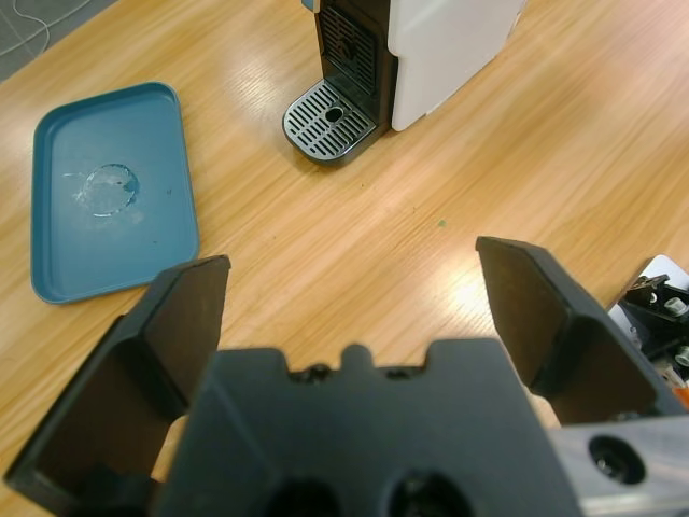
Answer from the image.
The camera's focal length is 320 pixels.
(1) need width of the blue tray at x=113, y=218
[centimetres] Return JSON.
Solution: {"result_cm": 16.9}
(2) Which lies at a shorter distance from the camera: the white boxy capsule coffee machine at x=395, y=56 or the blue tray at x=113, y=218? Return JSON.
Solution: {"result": "white boxy capsule coffee machine"}
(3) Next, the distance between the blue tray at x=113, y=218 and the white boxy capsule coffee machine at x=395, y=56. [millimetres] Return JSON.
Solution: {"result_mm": 320}
